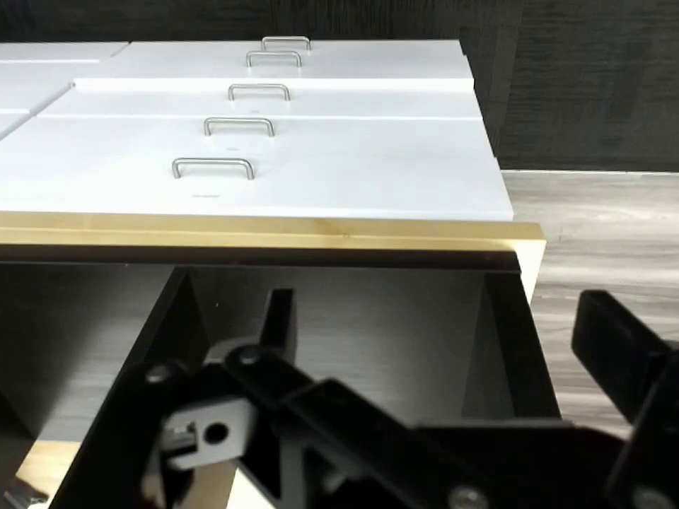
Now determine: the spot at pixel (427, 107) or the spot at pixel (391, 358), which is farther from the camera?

The spot at pixel (427, 107)

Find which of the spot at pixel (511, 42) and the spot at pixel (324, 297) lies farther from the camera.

The spot at pixel (511, 42)

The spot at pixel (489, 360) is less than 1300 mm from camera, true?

Yes

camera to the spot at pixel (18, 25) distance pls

1403 mm

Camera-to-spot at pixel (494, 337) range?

530 mm

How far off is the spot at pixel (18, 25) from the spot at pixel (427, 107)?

1185 mm

